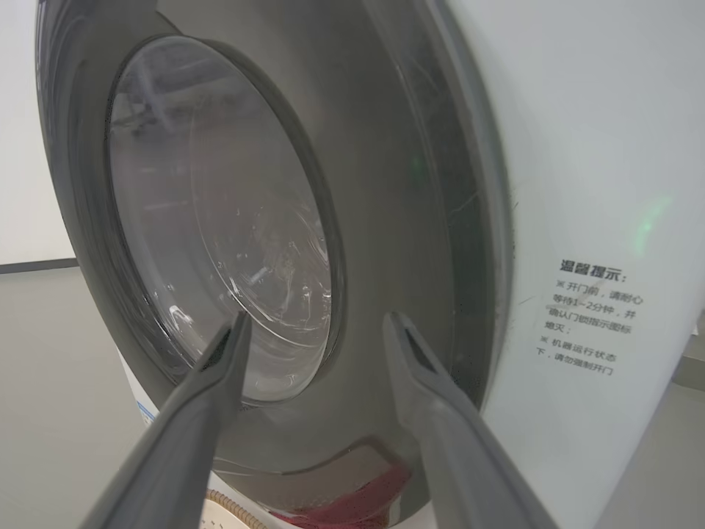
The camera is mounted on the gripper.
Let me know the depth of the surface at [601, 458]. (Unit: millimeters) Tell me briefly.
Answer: It's about 189 mm away.
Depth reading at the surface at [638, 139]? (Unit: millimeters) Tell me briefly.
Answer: The depth is 149 mm.
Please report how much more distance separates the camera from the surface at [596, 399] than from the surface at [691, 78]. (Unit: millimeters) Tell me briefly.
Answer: It's 45 mm deeper.
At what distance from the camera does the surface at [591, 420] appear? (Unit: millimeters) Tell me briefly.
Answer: Maybe 186 mm.
